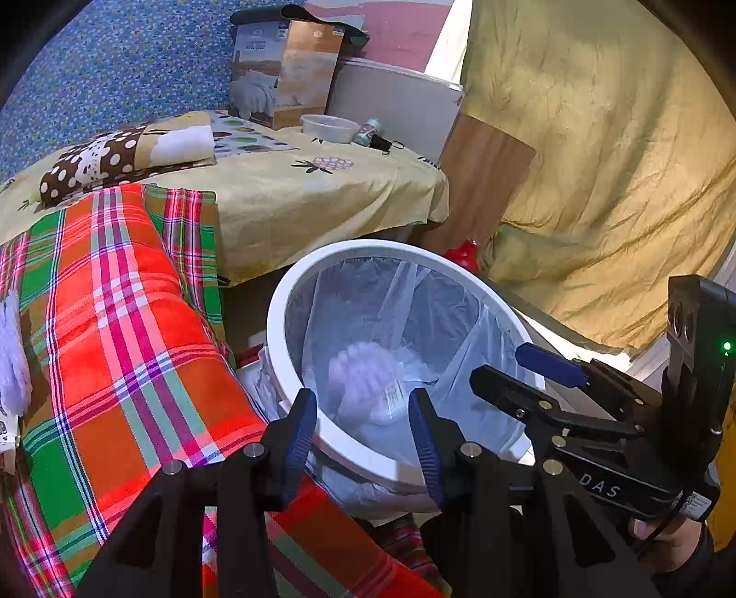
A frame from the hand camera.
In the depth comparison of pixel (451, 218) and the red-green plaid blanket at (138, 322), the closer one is the red-green plaid blanket at (138, 322).
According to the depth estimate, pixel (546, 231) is 74 cm from the camera.
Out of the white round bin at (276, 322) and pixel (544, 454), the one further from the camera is the white round bin at (276, 322).
